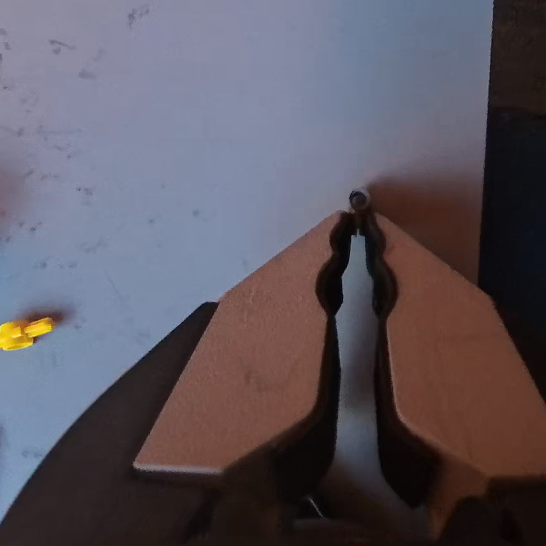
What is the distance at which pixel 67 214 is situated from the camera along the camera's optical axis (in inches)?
6.90

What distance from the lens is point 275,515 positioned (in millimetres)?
75

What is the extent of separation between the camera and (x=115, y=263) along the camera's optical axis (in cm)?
16.8

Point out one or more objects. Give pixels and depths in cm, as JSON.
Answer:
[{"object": "grey scuffed table", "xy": [193, 0], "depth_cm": 17.9}]

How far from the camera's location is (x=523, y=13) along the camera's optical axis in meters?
0.812

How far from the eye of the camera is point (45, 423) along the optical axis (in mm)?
164

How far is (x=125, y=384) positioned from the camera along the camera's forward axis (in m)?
0.084

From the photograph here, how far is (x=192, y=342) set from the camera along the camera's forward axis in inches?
3.57

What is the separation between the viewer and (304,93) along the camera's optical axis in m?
0.163

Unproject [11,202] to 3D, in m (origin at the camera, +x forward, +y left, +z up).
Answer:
(0.181, 0.088, 0.025)

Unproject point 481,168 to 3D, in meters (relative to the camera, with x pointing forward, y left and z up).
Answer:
(0.145, -0.072, 0.036)
